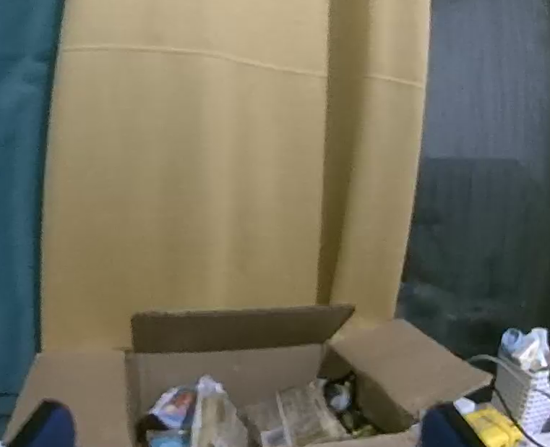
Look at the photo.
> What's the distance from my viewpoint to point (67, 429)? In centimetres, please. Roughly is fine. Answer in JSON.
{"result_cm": 9}
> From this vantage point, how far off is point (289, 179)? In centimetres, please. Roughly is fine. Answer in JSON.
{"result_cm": 57}
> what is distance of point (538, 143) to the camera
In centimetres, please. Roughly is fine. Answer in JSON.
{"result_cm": 81}
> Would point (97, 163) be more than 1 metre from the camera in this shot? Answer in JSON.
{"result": false}
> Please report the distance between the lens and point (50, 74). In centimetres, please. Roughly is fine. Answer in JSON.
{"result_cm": 45}
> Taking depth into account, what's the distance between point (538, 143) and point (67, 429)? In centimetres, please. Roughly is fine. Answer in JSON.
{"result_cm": 97}
